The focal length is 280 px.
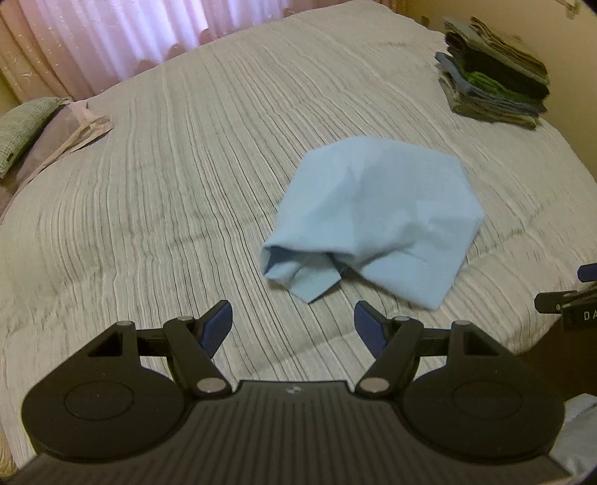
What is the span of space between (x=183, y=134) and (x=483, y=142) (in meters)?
0.782

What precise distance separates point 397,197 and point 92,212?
0.642 meters

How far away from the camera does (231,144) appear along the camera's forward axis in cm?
62.1

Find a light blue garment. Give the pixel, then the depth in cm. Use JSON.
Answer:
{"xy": [377, 212], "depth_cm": 37.7}

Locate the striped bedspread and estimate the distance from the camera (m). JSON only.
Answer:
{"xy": [179, 179], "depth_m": 0.591}

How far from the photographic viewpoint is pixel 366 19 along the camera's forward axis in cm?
86.1

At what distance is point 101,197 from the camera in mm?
550

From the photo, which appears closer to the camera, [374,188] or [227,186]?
[374,188]

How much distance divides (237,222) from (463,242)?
16.06 inches

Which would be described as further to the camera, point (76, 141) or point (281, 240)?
point (76, 141)

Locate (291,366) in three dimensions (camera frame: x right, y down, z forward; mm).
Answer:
(-5, 184, 382)

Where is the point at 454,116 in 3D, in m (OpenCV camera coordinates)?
(0.426, -0.337, 0.597)

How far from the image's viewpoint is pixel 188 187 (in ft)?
1.892

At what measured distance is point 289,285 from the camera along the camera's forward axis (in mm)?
420

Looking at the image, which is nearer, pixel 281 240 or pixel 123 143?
pixel 281 240

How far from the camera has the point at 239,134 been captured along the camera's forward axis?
634mm

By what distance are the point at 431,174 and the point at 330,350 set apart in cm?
32.6

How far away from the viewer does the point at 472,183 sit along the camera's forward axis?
1.631 feet

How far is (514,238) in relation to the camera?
439 mm
